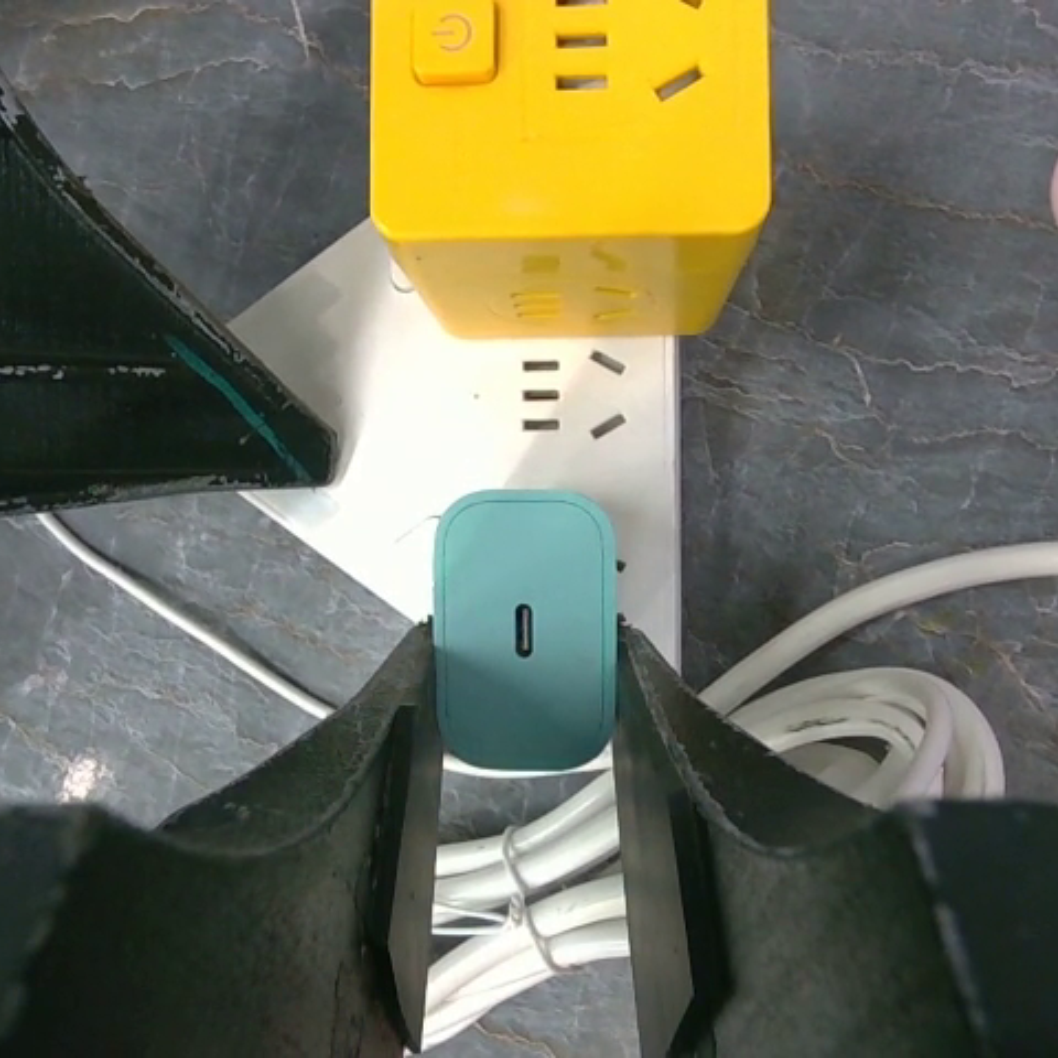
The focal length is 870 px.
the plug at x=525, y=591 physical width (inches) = 1
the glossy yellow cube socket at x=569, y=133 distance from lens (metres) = 0.13
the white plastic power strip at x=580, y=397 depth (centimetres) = 18
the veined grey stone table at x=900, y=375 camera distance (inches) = 8
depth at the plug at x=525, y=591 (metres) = 0.13
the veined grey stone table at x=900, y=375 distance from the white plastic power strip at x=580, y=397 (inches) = 3
